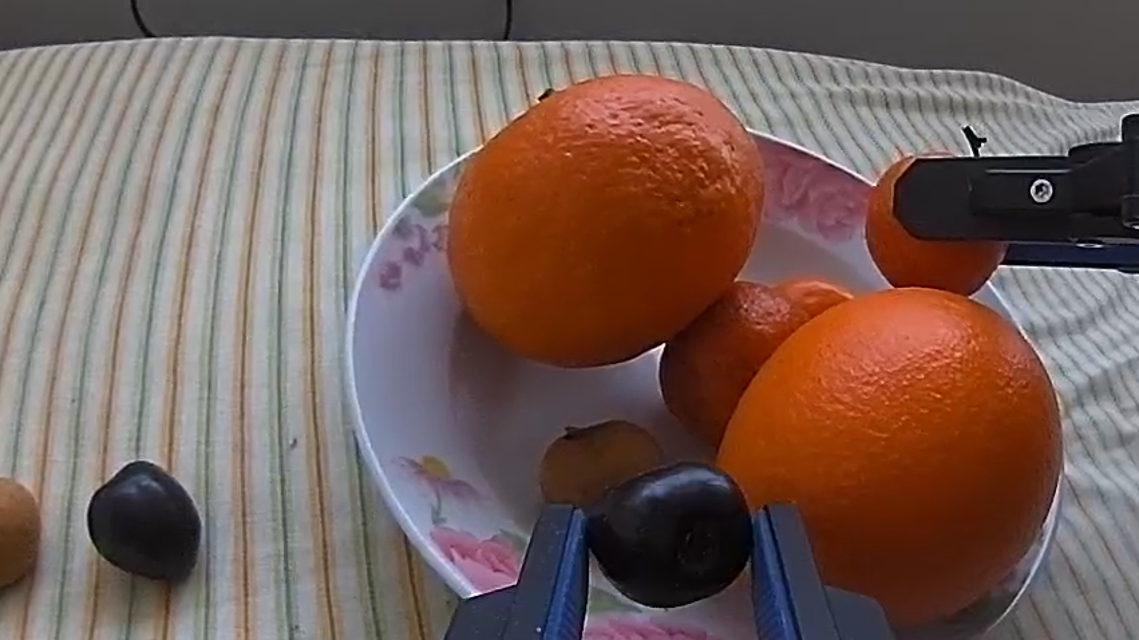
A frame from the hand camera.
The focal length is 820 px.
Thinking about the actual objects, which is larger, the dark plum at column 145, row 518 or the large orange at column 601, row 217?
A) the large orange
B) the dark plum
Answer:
A
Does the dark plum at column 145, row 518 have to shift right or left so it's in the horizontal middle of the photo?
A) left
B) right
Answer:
B
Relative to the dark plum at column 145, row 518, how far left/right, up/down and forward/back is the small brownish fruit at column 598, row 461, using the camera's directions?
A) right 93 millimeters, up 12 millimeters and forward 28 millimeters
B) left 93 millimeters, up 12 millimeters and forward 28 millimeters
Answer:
A
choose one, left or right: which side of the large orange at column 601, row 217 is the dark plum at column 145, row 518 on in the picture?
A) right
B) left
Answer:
B
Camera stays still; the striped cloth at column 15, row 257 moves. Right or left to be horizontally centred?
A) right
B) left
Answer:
A
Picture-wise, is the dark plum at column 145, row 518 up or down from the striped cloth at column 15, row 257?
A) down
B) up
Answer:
A
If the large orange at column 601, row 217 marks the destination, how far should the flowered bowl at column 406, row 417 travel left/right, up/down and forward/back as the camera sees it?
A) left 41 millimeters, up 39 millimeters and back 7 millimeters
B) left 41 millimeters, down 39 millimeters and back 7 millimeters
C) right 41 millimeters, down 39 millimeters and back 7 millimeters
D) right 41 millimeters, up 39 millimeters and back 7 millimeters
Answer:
D
